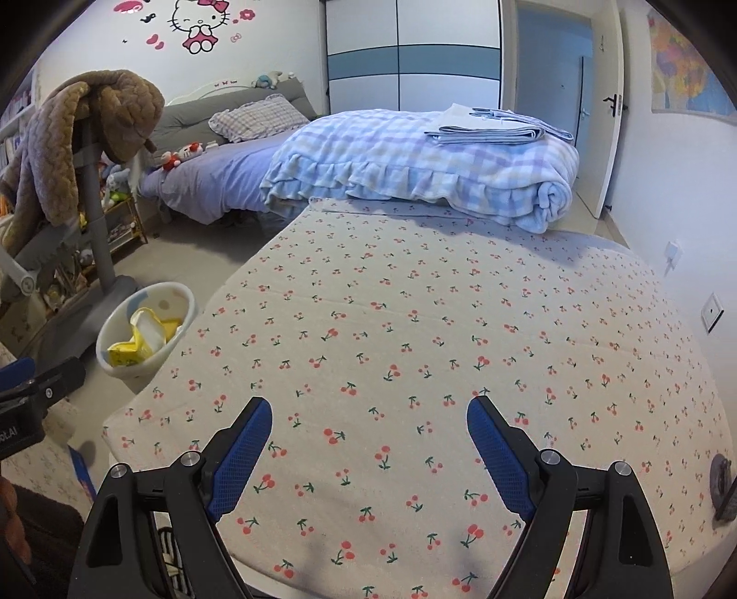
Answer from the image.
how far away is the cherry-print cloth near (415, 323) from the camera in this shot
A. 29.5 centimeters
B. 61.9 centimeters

A.

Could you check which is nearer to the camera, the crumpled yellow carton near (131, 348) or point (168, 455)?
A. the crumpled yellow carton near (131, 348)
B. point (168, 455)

B.

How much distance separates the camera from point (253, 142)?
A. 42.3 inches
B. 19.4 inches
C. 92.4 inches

A.

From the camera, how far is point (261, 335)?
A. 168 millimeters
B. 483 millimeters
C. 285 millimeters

C.

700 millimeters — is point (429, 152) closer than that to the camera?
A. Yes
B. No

A.

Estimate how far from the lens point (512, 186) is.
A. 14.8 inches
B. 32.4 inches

A.

